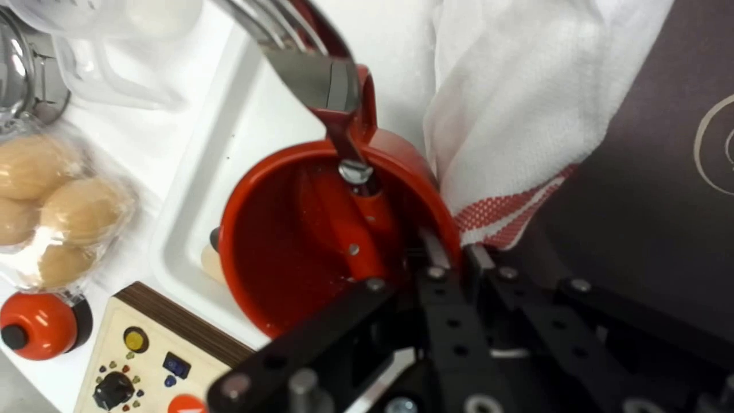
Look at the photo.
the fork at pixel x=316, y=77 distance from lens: 11.5 centimetres
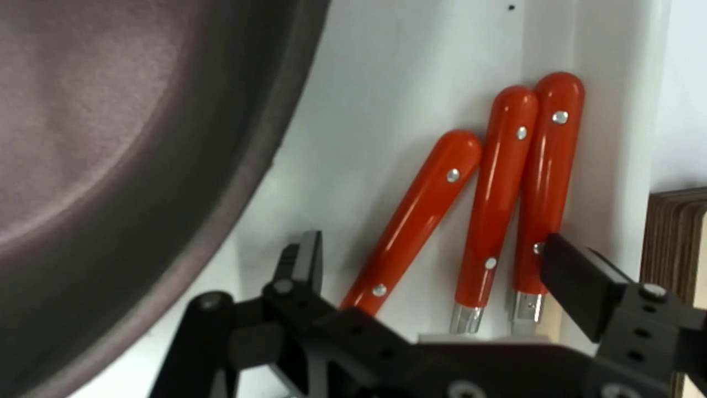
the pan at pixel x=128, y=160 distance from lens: 14.1 centimetres
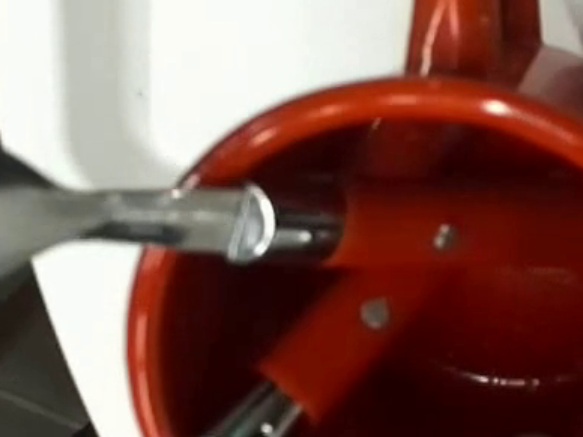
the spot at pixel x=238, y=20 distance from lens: 32.2 centimetres
